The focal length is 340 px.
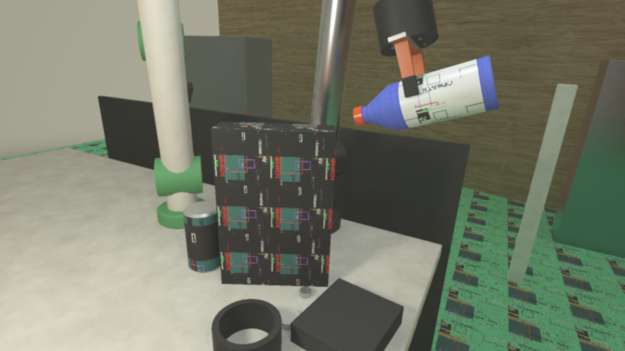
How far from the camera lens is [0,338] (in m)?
0.487

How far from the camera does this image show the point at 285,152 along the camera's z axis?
1.746 ft

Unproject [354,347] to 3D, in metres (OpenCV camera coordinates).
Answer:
(0.054, 0.225, 0.448)

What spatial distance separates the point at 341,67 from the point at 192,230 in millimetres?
413

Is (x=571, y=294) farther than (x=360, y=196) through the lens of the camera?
Yes

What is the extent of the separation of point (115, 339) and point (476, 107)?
0.591 meters

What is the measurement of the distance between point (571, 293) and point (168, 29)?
2298mm

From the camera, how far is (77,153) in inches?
52.99

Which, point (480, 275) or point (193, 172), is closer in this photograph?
point (193, 172)

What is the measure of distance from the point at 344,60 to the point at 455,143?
38.3 cm

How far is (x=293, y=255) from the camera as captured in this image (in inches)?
23.38

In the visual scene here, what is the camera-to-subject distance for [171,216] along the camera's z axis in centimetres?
78.8

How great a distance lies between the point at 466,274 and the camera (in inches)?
79.67

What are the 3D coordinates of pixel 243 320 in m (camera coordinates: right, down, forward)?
(-0.102, 0.216, 0.510)

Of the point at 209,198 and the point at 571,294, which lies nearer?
the point at 209,198

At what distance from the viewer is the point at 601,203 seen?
2.218 meters

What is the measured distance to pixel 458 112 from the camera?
45.0 centimetres

